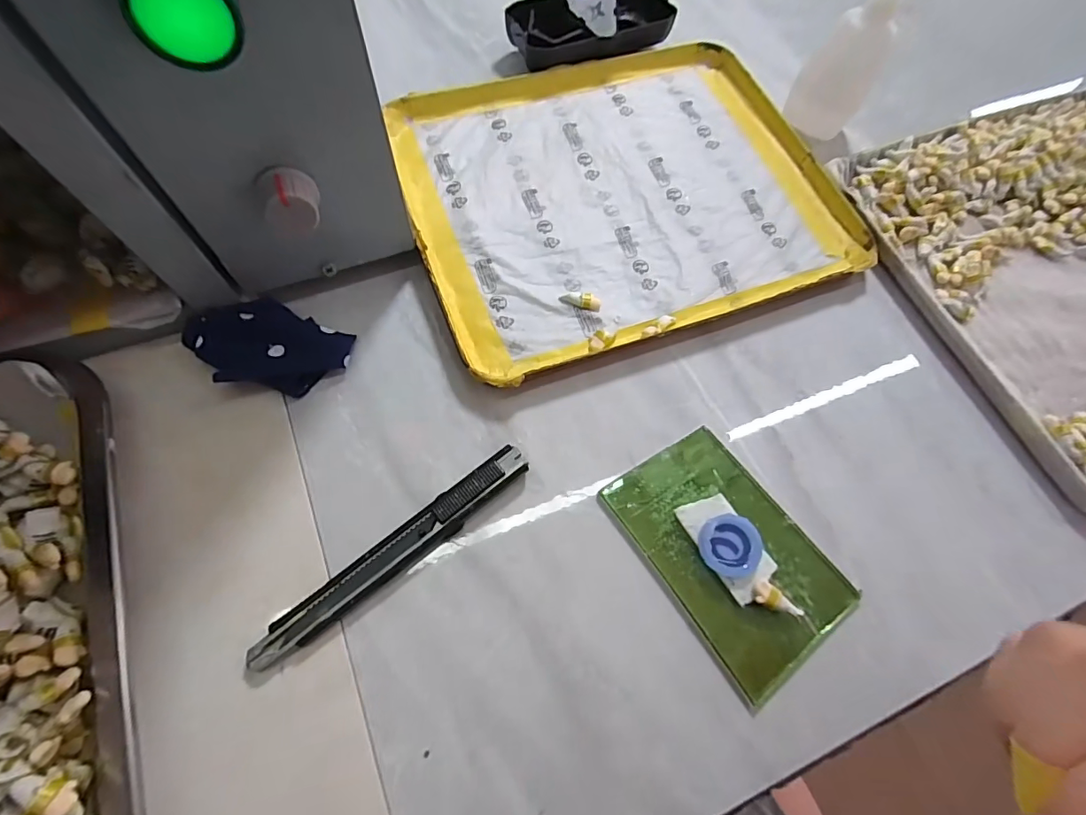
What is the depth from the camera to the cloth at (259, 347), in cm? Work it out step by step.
Edges: (182, 328), (347, 361)
Actual span across the view ≈ 8.3 cm
Span in the image = √((347 − 182)² + (361 − 328)²) = 168 px
Focal length ≈ 500 px
Distance from the camera = focal length × actual span / span in the image = 500 × 8.3 / 168 = 24.7 cm
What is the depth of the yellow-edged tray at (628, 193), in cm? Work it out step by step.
Edges: (422, 256), (797, 134)
Actual span across the view ≈ 23.6 cm
Span in the image = √((797 − 422)² + (256 − 134)²) = 394 px
Distance from the camera = focal length × actual span / span in the image = 500 × 23.6 / 394 = 29.9 cm
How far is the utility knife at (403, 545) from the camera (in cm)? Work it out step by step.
Edges: (245, 667), (522, 457)
Actual span across the view ≈ 15.1 cm
Span in the image = √((522 − 245)² + (667 − 457)²) = 348 px
Distance from the camera = focal length × actual span / span in the image = 500 × 15.1 / 348 = 21.7 cm
